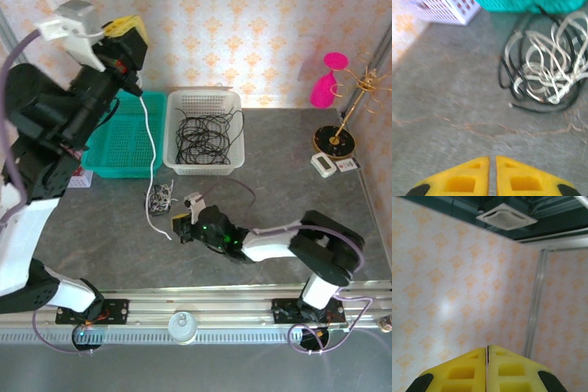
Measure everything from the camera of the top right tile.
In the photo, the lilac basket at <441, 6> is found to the left of the gripper.
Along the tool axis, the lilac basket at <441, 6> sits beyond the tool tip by thirty-four centimetres.
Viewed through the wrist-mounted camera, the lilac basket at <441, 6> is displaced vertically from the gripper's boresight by seven centimetres up.
